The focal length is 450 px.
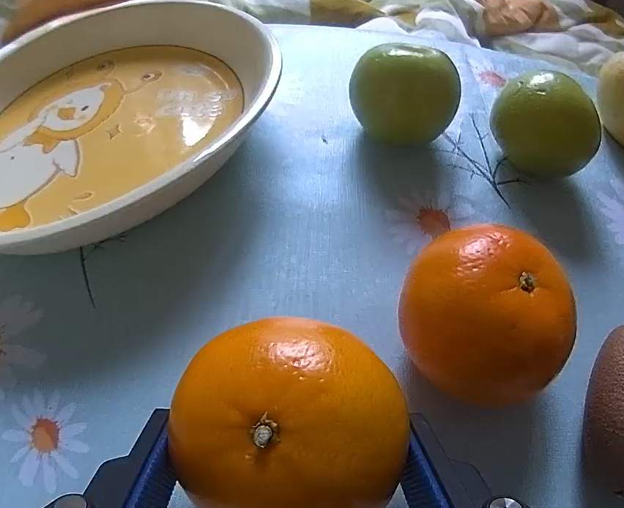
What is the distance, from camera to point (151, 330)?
6.04 inches

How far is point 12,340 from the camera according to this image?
14.8 cm

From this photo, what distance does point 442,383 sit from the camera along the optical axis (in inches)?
4.94

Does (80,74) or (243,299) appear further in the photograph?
(80,74)

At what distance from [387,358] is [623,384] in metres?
0.08

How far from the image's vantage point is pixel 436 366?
0.404 feet

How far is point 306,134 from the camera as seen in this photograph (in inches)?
8.55

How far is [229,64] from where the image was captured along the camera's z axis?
0.24m

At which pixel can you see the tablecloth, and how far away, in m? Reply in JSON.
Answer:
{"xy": [294, 237], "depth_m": 0.179}

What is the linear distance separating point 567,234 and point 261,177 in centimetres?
14.4

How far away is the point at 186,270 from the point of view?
0.17 m

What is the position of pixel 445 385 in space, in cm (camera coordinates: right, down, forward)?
(4.0, 3.8, 12.5)

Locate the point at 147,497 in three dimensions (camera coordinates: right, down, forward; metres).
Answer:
(-0.034, 0.049, 0.078)

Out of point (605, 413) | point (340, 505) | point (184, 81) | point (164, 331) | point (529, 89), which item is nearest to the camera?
point (340, 505)

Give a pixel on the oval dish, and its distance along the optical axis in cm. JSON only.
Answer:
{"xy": [96, 135], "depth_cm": 20.8}

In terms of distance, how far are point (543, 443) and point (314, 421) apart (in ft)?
0.32

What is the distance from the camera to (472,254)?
123 mm

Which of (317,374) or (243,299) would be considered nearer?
(317,374)

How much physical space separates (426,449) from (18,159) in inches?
9.11
